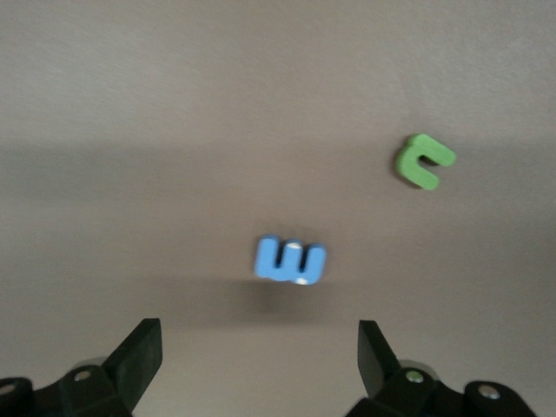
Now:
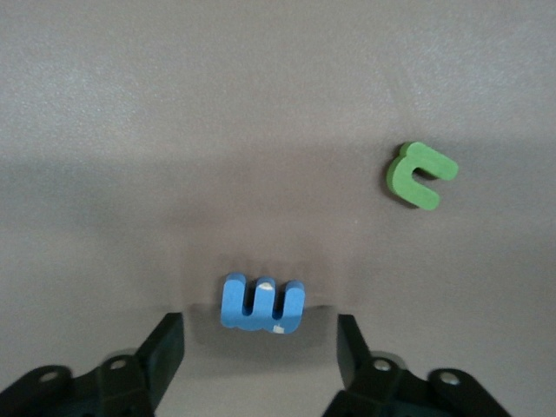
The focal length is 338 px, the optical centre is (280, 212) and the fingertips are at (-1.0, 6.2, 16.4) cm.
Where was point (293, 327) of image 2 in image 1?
[314, 279]
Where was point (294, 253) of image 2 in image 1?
[317, 220]
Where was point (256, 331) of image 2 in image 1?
[283, 281]
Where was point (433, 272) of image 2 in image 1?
[432, 242]
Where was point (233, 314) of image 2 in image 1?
[264, 266]
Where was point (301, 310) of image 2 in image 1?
[321, 267]
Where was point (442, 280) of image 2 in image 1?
[439, 249]
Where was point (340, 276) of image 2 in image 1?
[353, 241]
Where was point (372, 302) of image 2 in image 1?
[380, 264]
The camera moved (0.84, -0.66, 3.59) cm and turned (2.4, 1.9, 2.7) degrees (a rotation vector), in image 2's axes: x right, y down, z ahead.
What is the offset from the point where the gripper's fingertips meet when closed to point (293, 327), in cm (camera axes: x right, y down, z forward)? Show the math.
Match in image 1: (314, 279)
Lens distortion: small
With the camera's turn undone = (314, 279) rotated by (-2.4, -1.9, -2.7) degrees = (306, 292)
Disparity in y = 292 - 327 = -35 px
Pixels from centre = 292 - 212 = 80 px
Depth = (focal length * move down - pixels from centre * move ahead) / disparity = (338 * (-0.66) - 80 * 3.59) / (-35) = (-223.08 - 287.2) / (-35) = -510.28 / (-35) = 14.6 cm
Right of the camera = (x - centre x) * depth / focal length = (293 - 280) * 14.6 / 338 = 0.6 cm
Down from the camera = (y - centre y) * depth / focal length = (327 - 212) * 14.6 / 338 = 5.0 cm
From the fingertips = (right, down, depth) - fingertips = (0.6, 5.0, 14.6) - (-1.0, 6.2, 16.4) = (1.6, -1.2, -1.8) cm
Between the fingers? maybe
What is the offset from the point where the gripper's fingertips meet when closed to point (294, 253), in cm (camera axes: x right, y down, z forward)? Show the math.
Match in image 1: (317, 220)
Lens distortion: small
With the camera's turn undone = (317, 220) rotated by (-2.4, -1.9, -2.7) degrees = (306, 233)
Disparity in y = 233 - 253 = -20 px
Pixels from centre = 233 - 212 = 21 px
Depth = (focal length * move down - pixels from centre * move ahead) / disparity = (338 * (-0.66) - 21 * 3.59) / (-20) = (-223.08 - 75.39) / (-20) = -298.47 / (-20) = 14.9 cm
Right of the camera = (x - centre x) * depth / focal length = (294 - 280) * 14.9 / 338 = 0.6 cm
Down from the camera = (y - centre y) * depth / focal length = (253 - 212) * 14.9 / 338 = 1.8 cm
From the fingertips = (right, down, depth) - fingertips = (0.6, 1.8, 14.9) - (-1.0, 6.2, 16.4) = (1.6, -4.4, -1.5) cm
Between the fingers? no
